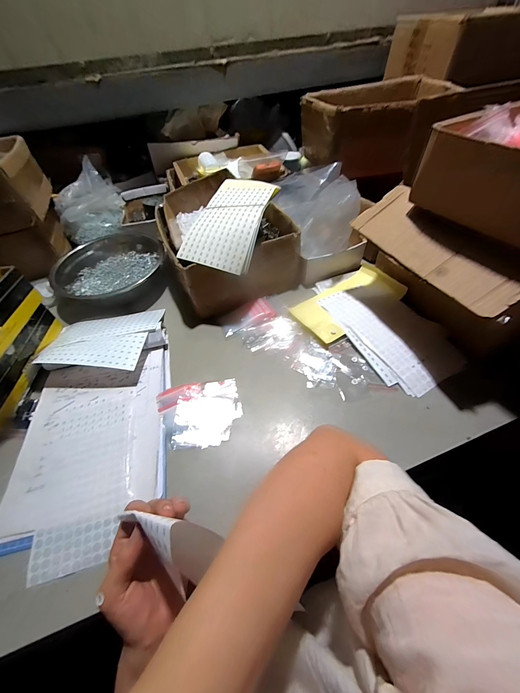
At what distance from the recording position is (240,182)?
55.3cm

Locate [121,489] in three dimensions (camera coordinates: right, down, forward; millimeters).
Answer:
(-192, 197, 366)

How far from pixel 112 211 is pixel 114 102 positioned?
258mm

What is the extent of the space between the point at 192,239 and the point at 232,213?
0.092 metres

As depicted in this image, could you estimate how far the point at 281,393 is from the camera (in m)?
0.453

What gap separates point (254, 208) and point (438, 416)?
0.470 m

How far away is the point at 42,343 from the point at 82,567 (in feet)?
1.337

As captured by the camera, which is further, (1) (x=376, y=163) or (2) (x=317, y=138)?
(2) (x=317, y=138)

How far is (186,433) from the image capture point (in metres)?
0.411

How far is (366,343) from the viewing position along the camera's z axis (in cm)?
48.7

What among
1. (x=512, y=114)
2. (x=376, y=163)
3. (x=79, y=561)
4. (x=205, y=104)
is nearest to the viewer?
(x=79, y=561)

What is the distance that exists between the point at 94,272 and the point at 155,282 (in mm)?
168

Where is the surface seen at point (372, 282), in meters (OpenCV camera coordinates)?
(0.250, -0.142, 0.591)

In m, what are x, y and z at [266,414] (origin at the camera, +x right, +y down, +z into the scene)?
(0.010, 0.111, 0.432)

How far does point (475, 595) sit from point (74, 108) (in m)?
1.052

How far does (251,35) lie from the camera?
0.678 m

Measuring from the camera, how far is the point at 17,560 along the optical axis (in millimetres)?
340

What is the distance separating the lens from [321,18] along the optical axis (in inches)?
27.90

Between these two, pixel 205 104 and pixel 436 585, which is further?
pixel 205 104

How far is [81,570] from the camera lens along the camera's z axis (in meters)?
0.324

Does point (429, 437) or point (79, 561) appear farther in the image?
point (429, 437)

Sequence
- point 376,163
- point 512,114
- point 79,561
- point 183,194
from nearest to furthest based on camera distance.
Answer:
point 79,561, point 512,114, point 376,163, point 183,194

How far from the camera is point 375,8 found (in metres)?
0.727
